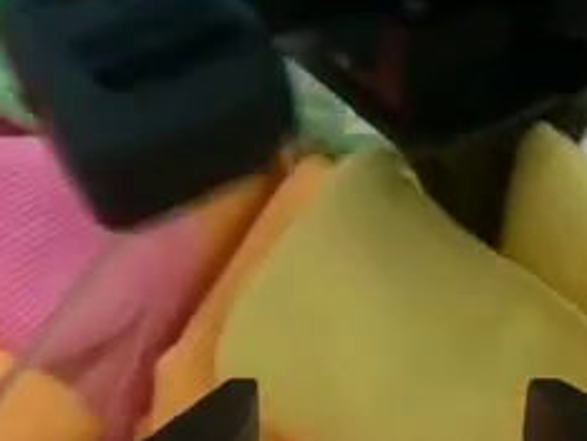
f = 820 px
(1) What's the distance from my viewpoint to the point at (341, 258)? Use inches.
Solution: The point at (341, 258) sits about 7.4 in away.
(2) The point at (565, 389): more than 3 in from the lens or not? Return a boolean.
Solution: true
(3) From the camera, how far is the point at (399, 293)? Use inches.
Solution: Around 7.2 in.
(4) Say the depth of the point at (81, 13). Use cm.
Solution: The point at (81, 13) sits about 13.1 cm away.
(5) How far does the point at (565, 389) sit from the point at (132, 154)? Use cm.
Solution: Around 6.6 cm.
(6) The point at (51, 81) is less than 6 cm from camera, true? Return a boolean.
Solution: false
